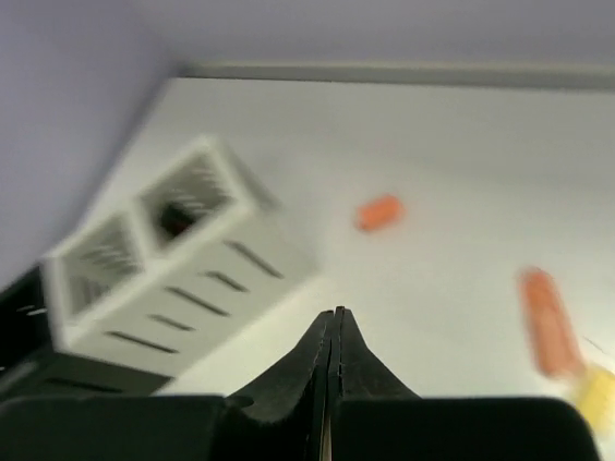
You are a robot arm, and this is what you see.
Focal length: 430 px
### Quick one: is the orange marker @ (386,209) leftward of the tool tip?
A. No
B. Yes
A

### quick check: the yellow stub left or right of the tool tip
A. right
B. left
A

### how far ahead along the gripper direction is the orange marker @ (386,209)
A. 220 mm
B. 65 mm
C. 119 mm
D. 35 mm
A

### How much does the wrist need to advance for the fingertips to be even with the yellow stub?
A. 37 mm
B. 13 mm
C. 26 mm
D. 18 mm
A

